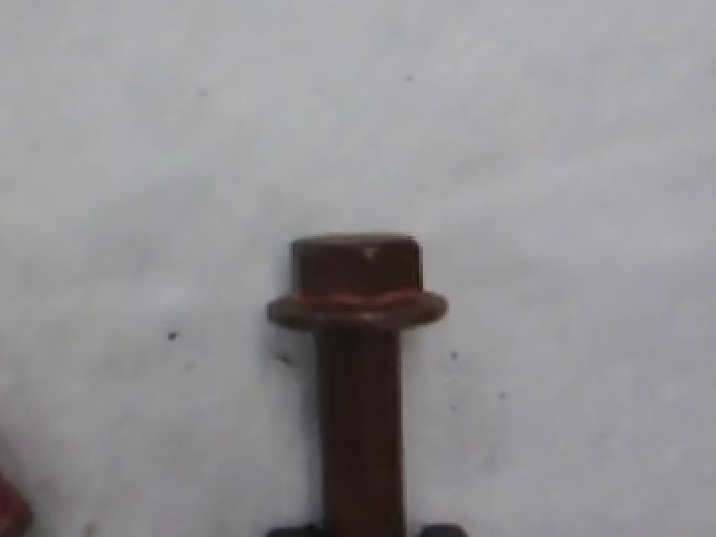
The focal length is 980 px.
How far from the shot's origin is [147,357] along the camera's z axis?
0.113 m

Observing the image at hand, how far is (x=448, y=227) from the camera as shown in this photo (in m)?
0.116

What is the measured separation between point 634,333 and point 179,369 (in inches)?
2.18

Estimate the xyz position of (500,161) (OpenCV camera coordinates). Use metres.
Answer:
(0.017, -0.013, 0.117)

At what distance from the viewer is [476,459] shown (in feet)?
0.392

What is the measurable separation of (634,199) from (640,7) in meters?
0.023

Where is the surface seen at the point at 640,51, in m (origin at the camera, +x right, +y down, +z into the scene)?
(0.034, -0.026, 0.118)

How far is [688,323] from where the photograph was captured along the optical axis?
12.2 centimetres

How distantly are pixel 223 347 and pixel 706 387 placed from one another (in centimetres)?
6.0

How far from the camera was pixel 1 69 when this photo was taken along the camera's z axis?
0.353 ft

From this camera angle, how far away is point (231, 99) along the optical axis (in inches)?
4.39

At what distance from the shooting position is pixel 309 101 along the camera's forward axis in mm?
113

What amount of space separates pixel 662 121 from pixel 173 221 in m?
0.059

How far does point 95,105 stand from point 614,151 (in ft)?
0.199

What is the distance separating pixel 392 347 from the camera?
108 mm

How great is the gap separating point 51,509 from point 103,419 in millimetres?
12

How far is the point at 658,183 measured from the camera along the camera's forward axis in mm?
120

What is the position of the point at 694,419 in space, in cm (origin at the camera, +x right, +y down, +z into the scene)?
(4.2, 1.9, 12.3)
